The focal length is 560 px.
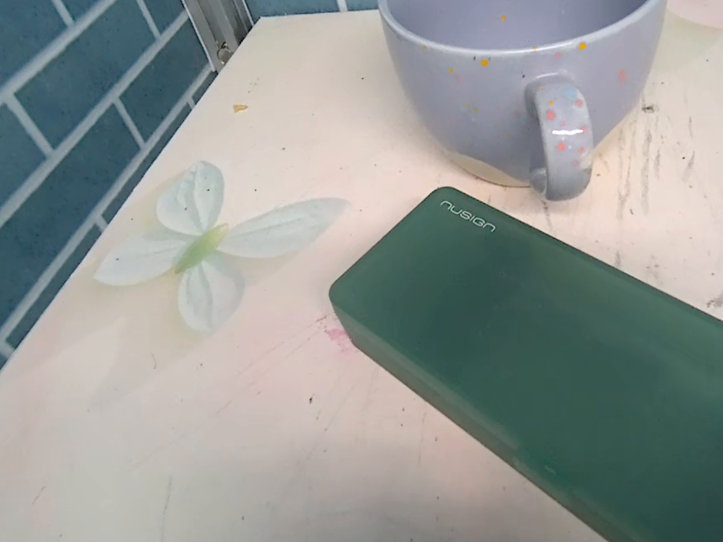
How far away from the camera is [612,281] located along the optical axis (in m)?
0.190

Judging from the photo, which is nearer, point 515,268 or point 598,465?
point 598,465

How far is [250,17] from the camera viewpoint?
490 millimetres

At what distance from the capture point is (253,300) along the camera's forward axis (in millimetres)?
257

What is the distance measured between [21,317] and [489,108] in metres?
0.292

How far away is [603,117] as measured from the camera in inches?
8.64

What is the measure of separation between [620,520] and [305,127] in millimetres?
252

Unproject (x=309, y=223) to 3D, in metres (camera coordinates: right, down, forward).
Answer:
(-0.022, -0.021, 0.278)

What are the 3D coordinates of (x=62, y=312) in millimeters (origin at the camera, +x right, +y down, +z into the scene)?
(-128, 16, 286)

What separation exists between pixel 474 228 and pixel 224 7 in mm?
336

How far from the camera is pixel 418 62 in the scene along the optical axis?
220 millimetres

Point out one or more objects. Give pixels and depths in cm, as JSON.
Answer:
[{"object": "lavender cup", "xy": [451, 94], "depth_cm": 21.8}, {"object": "green case", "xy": [645, 399], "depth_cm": 16.3}]

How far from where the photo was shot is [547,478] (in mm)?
160

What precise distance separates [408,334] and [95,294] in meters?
0.158

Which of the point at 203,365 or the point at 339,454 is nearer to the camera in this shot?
the point at 339,454

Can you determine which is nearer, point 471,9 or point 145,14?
point 471,9

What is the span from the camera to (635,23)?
19.0 centimetres

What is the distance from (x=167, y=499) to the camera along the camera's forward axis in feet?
0.687
